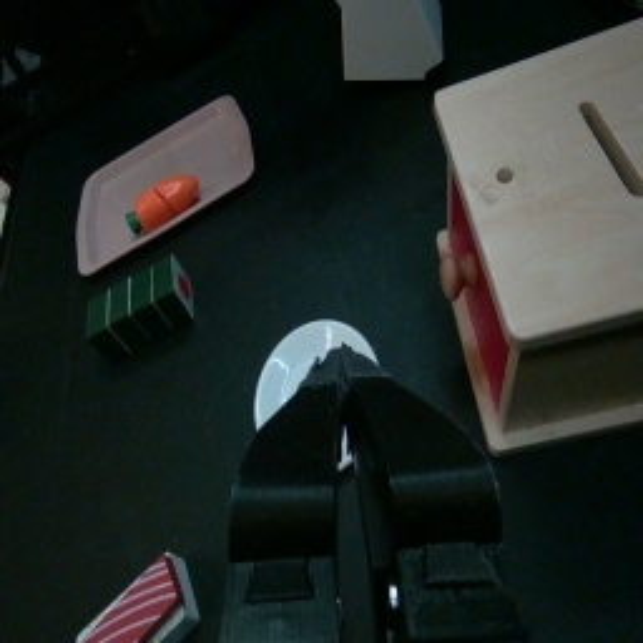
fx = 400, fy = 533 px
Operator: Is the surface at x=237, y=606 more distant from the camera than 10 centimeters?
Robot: no
